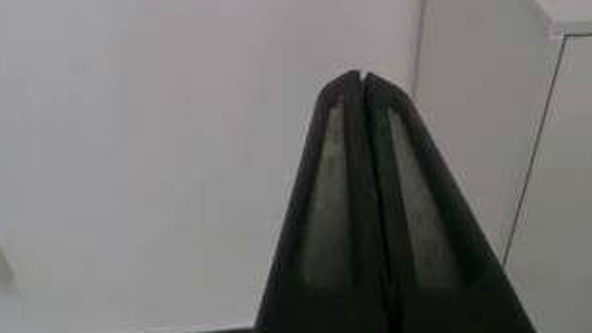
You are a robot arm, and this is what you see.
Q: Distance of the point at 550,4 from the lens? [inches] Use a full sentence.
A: From the lens, the point at 550,4 is about 13.7 inches away.
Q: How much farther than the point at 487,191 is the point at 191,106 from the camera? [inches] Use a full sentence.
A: Relative to the point at 487,191, the point at 191,106 is further back by 9.2 inches.
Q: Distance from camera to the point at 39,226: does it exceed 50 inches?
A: no
